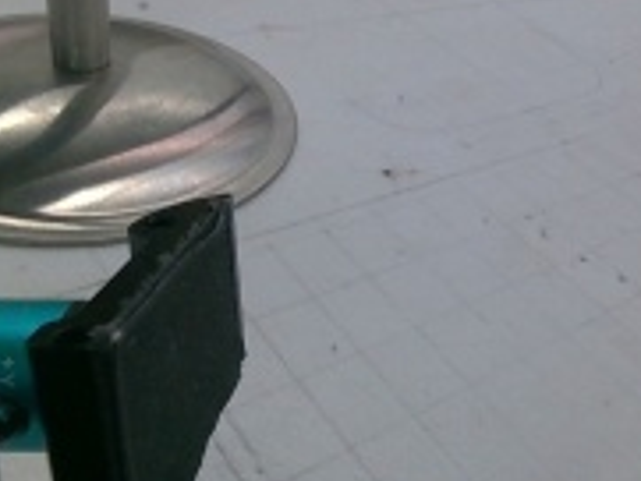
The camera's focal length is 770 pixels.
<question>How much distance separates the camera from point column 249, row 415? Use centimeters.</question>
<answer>19.1</answer>
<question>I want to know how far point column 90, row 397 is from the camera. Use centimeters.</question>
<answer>7.0</answer>
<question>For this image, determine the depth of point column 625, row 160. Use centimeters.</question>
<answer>30.8</answer>
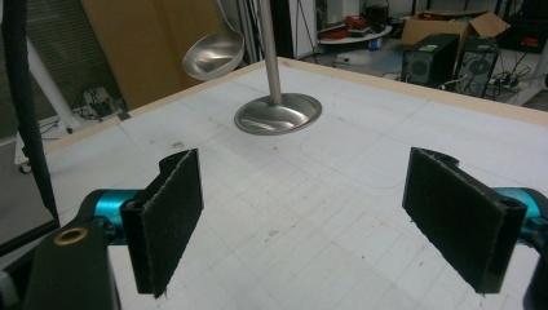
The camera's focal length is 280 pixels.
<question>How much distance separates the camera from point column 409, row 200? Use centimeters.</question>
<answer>9.9</answer>
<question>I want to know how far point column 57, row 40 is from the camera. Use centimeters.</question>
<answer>202.7</answer>
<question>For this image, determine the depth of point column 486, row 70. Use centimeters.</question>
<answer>148.3</answer>
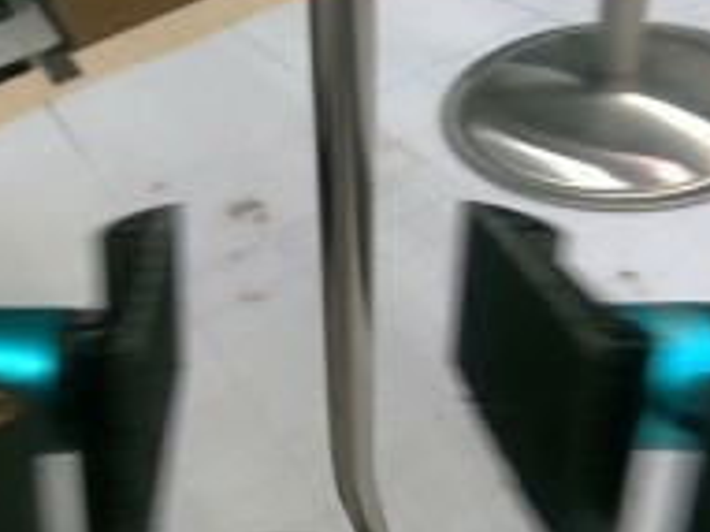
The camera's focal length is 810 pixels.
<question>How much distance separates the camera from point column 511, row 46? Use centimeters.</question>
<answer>42.2</answer>
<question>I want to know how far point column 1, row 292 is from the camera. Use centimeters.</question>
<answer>33.6</answer>
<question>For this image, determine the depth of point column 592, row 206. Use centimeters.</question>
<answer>33.0</answer>
